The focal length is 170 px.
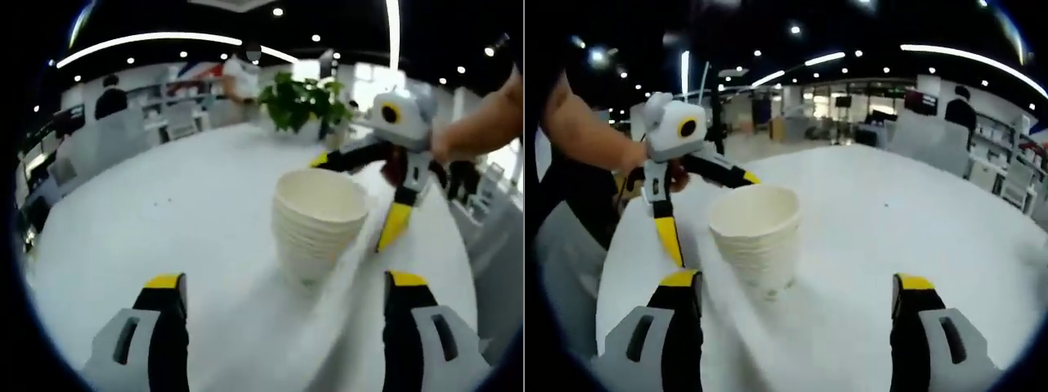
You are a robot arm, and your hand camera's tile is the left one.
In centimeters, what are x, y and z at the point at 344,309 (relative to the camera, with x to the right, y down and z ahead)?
(6.9, 11.6, 14.9)

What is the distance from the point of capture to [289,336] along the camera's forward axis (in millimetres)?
127

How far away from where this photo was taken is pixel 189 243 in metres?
0.22

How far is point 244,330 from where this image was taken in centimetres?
13.0

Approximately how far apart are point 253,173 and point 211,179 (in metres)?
0.10

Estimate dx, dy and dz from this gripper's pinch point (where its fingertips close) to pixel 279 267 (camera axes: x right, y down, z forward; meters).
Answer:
(0.003, 0.030, 0.075)

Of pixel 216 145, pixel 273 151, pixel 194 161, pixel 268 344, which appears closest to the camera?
pixel 268 344

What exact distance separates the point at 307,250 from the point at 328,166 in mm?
150

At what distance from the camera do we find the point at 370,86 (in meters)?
3.79

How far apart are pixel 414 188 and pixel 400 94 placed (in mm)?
106

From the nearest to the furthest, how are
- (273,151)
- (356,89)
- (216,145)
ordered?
(273,151) → (216,145) → (356,89)

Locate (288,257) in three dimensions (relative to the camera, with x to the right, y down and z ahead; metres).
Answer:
(0.007, 0.044, 0.131)

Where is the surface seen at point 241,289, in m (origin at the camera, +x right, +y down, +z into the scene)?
(-0.041, 0.097, 0.170)

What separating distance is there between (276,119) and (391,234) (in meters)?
0.63

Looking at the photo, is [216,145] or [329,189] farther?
[216,145]

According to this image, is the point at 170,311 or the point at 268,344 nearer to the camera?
the point at 170,311

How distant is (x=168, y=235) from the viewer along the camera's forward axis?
0.23m

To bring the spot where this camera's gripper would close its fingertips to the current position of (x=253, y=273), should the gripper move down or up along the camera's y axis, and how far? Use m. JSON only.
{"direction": "down", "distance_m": 0.035}

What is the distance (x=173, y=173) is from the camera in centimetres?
42.2

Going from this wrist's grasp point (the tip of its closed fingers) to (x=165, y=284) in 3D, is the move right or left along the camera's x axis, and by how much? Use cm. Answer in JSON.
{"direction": "left", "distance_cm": 6.5}

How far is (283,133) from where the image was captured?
86.2 cm

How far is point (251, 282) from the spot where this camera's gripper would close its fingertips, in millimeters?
75

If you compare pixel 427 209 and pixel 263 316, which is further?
pixel 427 209

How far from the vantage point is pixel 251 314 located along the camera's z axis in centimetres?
14.6

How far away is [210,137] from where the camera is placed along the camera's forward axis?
2.689 feet

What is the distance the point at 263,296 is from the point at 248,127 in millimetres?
1079

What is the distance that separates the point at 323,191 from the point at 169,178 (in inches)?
16.39
